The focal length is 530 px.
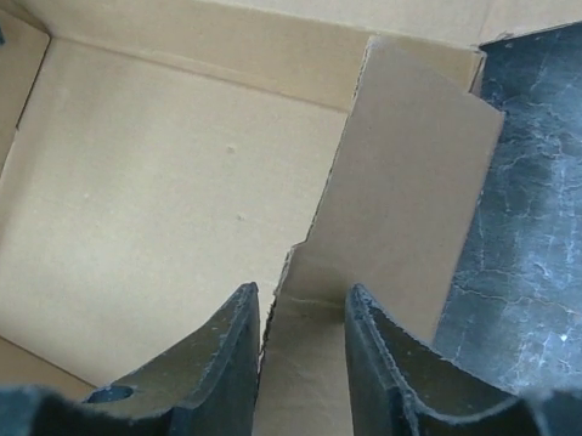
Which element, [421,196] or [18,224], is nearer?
[421,196]

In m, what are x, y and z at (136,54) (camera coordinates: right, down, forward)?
(-0.085, -0.091, 0.296)

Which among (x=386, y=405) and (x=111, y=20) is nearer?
(x=386, y=405)

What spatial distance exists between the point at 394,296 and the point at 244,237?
0.117 metres

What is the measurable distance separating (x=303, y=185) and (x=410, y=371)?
177 mm

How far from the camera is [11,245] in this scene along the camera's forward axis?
0.310 m

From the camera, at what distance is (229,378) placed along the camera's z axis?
0.275 ft

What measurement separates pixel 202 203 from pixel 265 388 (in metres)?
0.153

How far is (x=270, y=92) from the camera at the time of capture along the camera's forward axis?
268 mm

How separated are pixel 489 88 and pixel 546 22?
0.060 metres

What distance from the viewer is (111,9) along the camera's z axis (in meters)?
0.259

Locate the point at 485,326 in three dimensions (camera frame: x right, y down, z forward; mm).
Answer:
(84, 47, 222)

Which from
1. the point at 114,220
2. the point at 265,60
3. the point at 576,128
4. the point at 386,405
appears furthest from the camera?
the point at 114,220

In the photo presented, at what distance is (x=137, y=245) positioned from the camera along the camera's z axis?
281mm

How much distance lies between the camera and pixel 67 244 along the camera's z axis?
11.68 inches

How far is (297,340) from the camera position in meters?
0.136

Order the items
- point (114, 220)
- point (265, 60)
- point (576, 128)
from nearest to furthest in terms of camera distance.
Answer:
point (576, 128)
point (265, 60)
point (114, 220)

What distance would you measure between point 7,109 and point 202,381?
28.8 cm

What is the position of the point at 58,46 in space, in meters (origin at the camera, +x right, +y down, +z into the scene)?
(-0.137, -0.101, 0.317)

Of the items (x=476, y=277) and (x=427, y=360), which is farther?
(x=476, y=277)

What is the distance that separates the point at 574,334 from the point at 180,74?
0.229 m

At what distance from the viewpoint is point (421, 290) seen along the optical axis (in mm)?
165

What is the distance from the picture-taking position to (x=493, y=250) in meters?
0.225
